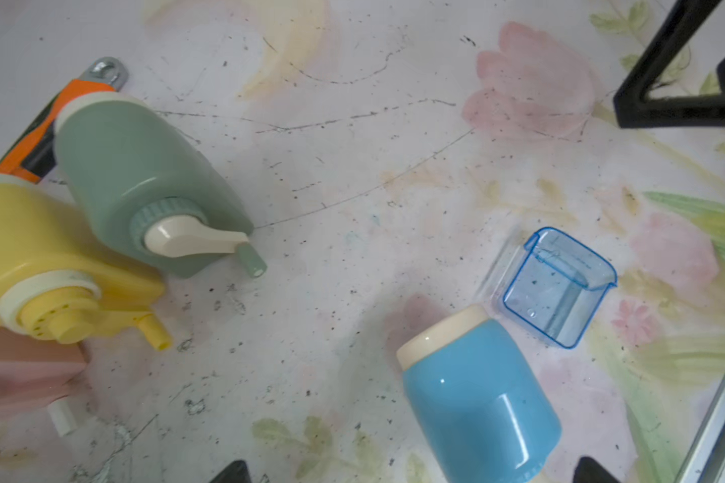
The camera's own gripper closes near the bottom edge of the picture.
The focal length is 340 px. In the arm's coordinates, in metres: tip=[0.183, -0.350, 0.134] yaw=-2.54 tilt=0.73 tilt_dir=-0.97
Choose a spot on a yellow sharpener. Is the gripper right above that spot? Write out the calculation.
Yellow sharpener: at (23, 255)
Where the gripper would land: (414, 425)
Offset right in the picture ≈ -0.177 m
Offset up in the picture ≈ 0.078 m
Picture right, in the arm's axes = (cos(yaw), sin(yaw)) = (cos(-2.54), sin(-2.54)) = (-0.824, -0.566)
Picture up, in the arm's axes = (-sin(yaw), cos(yaw)) = (0.566, -0.824)
Move = offset right · picture right + offset up · picture up = -0.177 · (-0.824, -0.566) + 0.078 · (0.566, -0.824) = (0.190, 0.036) m
Target = tip + move = (0.183, -0.350) + (0.190, 0.036) = (0.373, -0.314) m
Length of the move = √(0.190² + 0.036²) = 0.193 m
Lined up (within 0.02 m)? 0.193 ≥ 0.02, so no
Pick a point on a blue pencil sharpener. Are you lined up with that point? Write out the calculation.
Blue pencil sharpener: at (475, 412)
Where the gripper would land: (414, 425)
Offset right in the picture ≈ 0.025 m
Offset up in the picture ≈ 0.013 m
Picture right, in the arm's axes = (cos(yaw), sin(yaw)) = (cos(-2.54), sin(-2.54)) = (-0.824, -0.566)
Picture up, in the arm's axes = (-sin(yaw), cos(yaw)) = (0.566, -0.824)
Move = offset right · picture right + offset up · picture up = 0.025 · (-0.824, -0.566) + 0.013 · (0.566, -0.824) = (-0.013, -0.025) m
Target = tip + move = (0.183, -0.350) + (-0.013, -0.025) = (0.170, -0.375) m
Length of the move = √((-0.013)² + (-0.025)²) = 0.028 m
Lined up (within 0.02 m)? 0.028 ≥ 0.02, so no
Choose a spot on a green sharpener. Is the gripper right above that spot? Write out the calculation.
Green sharpener: at (144, 175)
Where the gripper would land: (414, 425)
Offset right in the picture ≈ -0.127 m
Offset up in the picture ≈ 0.114 m
Picture right, in the arm's axes = (cos(yaw), sin(yaw)) = (cos(-2.54), sin(-2.54)) = (-0.824, -0.566)
Picture up, in the arm's axes = (-sin(yaw), cos(yaw)) = (0.566, -0.824)
Move = offset right · picture right + offset up · picture up = -0.127 · (-0.824, -0.566) + 0.114 · (0.566, -0.824) = (0.169, -0.022) m
Target = tip + move = (0.183, -0.350) + (0.169, -0.022) = (0.352, -0.372) m
Length of the move = √(0.169² + (-0.022)²) = 0.170 m
Lined up (within 0.02 m)? 0.170 ≥ 0.02, so no
